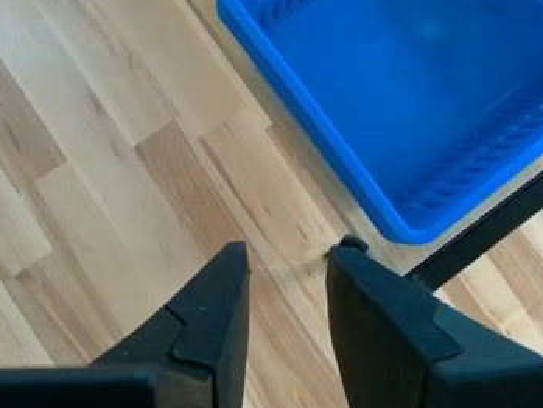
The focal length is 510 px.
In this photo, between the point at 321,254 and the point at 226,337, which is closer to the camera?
the point at 226,337

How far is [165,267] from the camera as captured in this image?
36.8 centimetres

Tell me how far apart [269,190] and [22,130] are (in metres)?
0.190

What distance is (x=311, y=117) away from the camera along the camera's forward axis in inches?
6.69

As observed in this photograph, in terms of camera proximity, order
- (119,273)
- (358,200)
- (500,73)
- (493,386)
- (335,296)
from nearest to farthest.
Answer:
(493,386)
(335,296)
(358,200)
(500,73)
(119,273)

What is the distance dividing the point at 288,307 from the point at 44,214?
19.2 centimetres

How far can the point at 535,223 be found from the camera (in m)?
0.404

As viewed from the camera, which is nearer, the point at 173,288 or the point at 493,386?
the point at 493,386

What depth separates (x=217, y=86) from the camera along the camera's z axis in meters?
0.379

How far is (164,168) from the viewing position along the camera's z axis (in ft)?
1.218

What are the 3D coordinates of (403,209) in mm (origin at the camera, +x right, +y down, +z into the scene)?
(52, 2, 205)

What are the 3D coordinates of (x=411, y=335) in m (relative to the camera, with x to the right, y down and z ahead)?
(0.018, 0.017, 0.069)

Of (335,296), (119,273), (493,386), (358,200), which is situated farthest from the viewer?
(119,273)

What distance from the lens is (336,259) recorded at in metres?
0.099

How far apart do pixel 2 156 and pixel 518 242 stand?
0.397m

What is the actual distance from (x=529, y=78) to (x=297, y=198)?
0.181 meters

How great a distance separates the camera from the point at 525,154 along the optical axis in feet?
0.581

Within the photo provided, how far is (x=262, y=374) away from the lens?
1.224 feet

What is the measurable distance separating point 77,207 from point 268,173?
14.4cm

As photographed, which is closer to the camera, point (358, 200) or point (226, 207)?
point (358, 200)

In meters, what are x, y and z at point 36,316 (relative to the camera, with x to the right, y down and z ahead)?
(-0.169, 0.081, 0.355)

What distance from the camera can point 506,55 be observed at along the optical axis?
246 mm

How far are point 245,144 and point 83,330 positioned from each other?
0.180 metres
